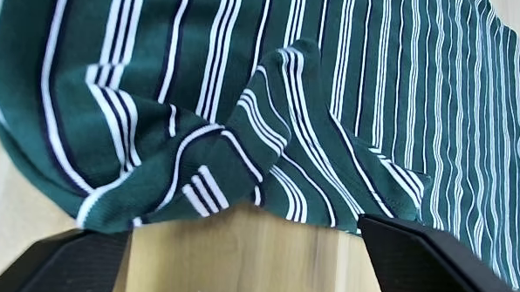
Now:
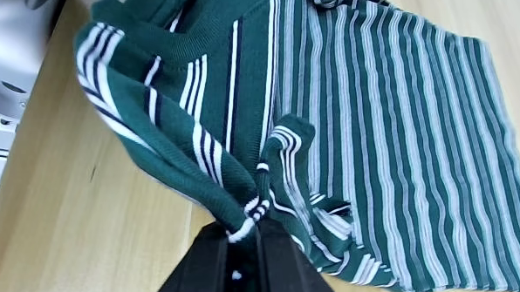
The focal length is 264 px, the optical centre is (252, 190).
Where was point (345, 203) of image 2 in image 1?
moved
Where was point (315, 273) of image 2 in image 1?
on the gripper
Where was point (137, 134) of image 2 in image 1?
moved
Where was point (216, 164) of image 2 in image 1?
moved
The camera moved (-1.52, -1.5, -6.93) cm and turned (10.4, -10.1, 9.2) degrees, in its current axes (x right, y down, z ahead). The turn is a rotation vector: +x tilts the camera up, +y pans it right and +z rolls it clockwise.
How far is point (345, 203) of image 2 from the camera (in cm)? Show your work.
Same point in image 1: it moved, so can't triangulate
Estimated depth ≈ 21.2 cm
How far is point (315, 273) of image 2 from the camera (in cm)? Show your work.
Same point in image 1: it moves with the camera, so can't triangulate
Estimated depth ≈ 6.8 cm
